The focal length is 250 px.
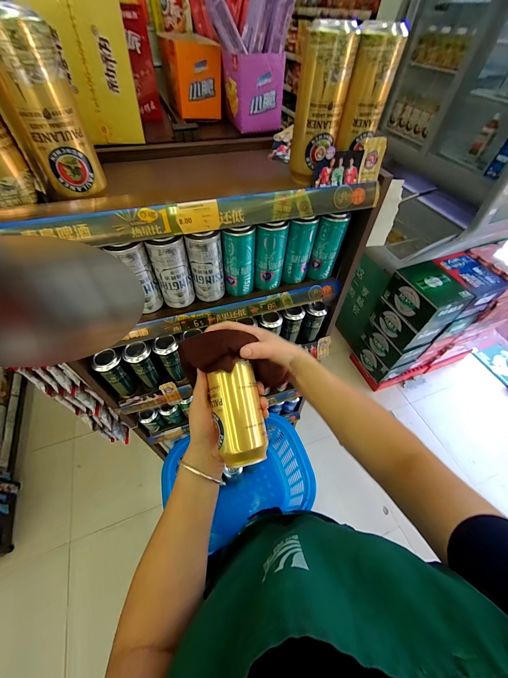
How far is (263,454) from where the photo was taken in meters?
0.323

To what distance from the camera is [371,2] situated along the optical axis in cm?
161.3

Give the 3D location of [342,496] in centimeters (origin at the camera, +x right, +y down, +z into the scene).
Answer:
(46.6, 82.9, 132.2)

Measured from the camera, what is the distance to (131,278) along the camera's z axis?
51.1 cm

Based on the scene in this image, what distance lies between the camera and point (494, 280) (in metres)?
1.195

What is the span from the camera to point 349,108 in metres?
0.357

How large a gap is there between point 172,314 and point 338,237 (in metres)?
0.389

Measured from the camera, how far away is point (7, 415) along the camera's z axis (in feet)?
4.738

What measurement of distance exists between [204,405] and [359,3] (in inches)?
110.67

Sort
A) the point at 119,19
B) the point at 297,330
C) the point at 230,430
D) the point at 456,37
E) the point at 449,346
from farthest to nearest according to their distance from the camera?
the point at 449,346
the point at 456,37
the point at 297,330
the point at 119,19
the point at 230,430

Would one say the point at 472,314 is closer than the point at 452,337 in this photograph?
Yes

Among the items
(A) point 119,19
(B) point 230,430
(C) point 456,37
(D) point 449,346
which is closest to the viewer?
(B) point 230,430

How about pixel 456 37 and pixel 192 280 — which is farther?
pixel 456 37

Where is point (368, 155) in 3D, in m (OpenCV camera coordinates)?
(0.182, -0.290, 0.398)

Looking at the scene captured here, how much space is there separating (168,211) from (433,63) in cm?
179.6

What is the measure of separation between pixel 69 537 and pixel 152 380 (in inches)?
46.75

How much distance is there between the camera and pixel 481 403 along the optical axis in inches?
69.27

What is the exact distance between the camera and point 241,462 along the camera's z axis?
317 millimetres

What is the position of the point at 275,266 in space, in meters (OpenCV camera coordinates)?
(0.044, -0.152, 0.523)

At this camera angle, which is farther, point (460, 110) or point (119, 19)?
point (460, 110)

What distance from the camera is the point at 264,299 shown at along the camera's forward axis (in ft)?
1.910

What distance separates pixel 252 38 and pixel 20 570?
2070 mm

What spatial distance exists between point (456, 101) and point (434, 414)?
175.2 cm
